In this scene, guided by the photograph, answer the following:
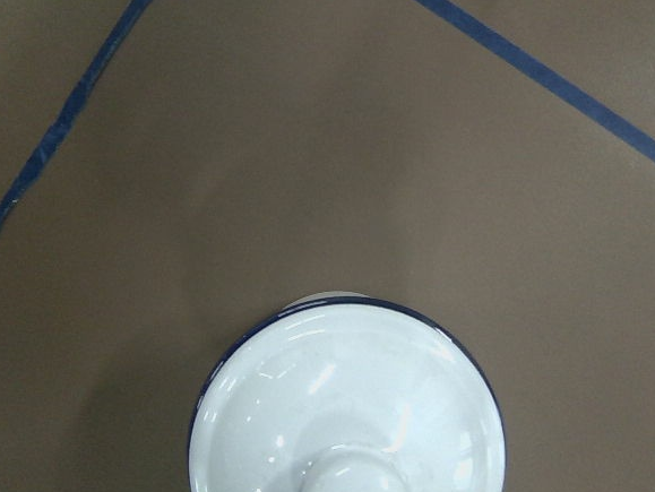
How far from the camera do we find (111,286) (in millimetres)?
279

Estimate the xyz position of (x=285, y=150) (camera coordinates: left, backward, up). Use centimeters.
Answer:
(2.2, -28.1, 5.1)

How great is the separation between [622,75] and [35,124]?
1.030 ft

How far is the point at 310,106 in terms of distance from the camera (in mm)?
281

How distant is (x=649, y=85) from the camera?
0.926ft

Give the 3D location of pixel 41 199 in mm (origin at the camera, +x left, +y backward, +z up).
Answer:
(151, -278, 24)

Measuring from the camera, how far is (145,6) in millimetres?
279

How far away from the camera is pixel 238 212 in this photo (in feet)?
0.920

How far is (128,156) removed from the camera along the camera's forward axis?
279mm

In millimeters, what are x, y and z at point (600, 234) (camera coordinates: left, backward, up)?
(-148, -283, 6)

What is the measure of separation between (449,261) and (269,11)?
164 mm

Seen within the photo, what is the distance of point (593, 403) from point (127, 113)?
296 mm

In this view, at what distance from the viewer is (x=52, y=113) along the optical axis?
27.9cm

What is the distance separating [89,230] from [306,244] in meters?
0.114

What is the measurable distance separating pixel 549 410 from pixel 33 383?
27.8 centimetres

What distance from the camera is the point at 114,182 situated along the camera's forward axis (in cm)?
27.9

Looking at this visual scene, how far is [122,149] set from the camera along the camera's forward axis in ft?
0.915

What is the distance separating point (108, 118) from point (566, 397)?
288 millimetres
